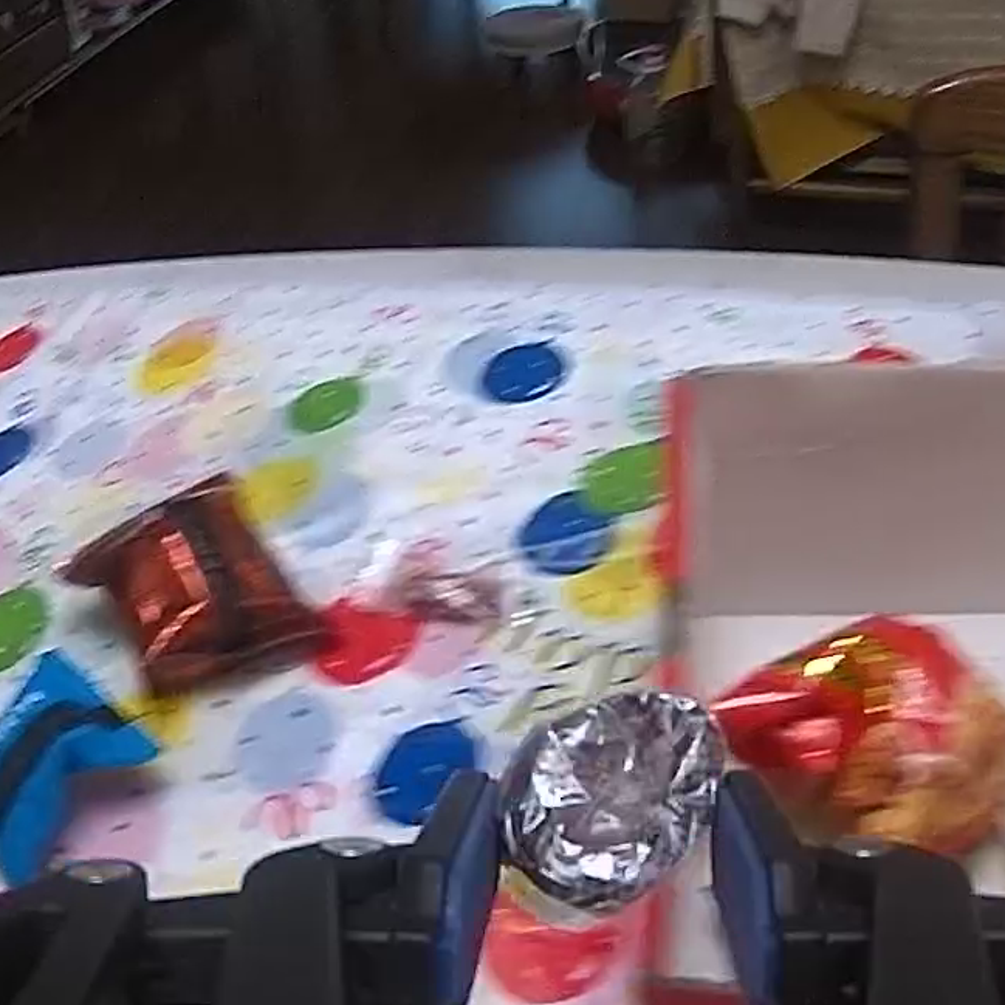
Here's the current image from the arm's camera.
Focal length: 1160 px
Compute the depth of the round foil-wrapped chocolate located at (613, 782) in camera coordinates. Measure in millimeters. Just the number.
142

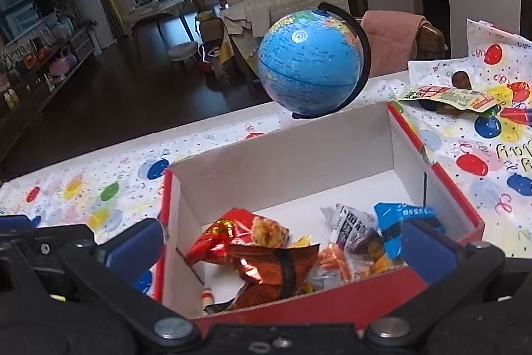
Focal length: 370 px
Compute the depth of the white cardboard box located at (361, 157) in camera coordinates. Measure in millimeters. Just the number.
471

